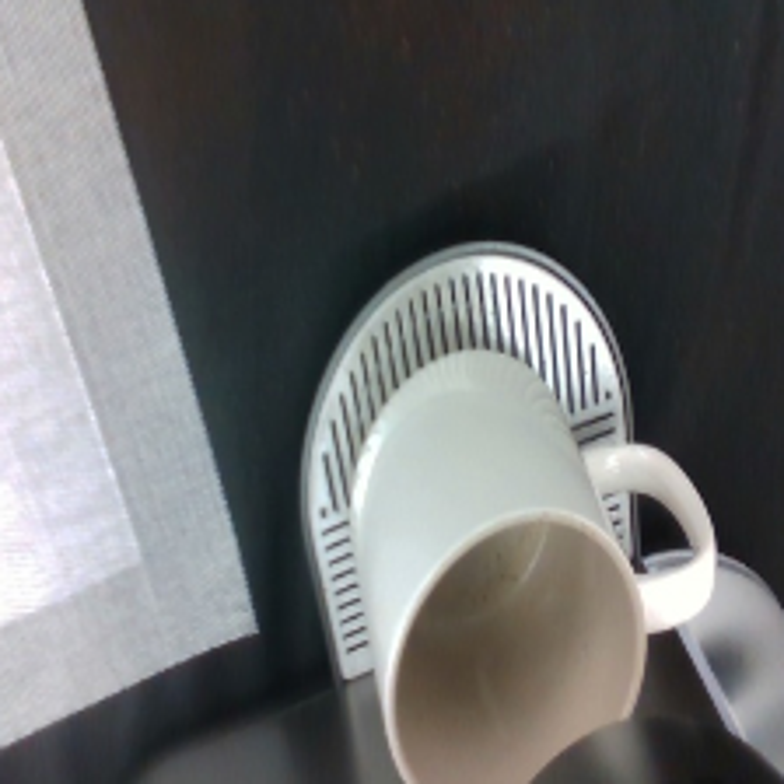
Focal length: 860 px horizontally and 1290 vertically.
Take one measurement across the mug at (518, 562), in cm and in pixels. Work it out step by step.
Physical size ≈ 13.3 cm
Opposite edges: (364, 588), (713, 530)
Size in the image = sqrt((713 - 364)^2 + (588 - 530)^2) = 354 px
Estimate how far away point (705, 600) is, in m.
0.32
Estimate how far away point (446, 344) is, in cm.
35.8
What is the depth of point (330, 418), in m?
0.36
